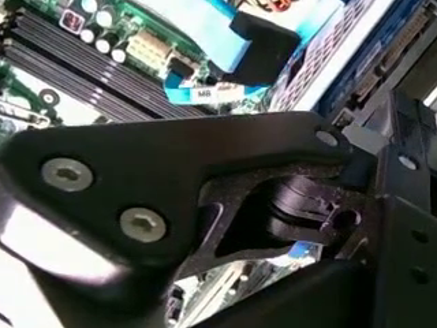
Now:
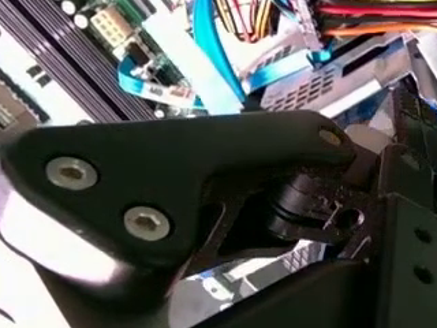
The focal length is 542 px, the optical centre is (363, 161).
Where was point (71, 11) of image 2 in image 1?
[107, 49]
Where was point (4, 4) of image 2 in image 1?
[50, 66]
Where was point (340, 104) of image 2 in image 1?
[373, 13]
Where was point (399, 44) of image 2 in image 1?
out of view
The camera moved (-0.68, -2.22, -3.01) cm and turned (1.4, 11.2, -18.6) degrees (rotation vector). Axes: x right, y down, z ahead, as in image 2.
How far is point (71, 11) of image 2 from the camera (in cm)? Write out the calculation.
In image 1: (107, 49)
Lens distortion: small
With the camera's turn undone = (107, 49) rotated by (-1.4, -11.2, 18.6) degrees = (22, -51)
Shift in y = -51 − 11 = -62 px
Pixels from centre = -51 − 161 = -212 px
Depth = (focal length × move down − pixels from centre × move ahead) ÷ shift = (542 × (-2.22) − (-212) × (-3.01)) ÷ (-62) = (-1203.24 − 638.12) ÷ (-62) = -1841.36 ÷ (-62) = 29.7 cm
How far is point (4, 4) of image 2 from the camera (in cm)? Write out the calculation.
In image 1: (50, 66)
Lens distortion: too large to triangulate
Depth by eye ≈ 29.3 cm
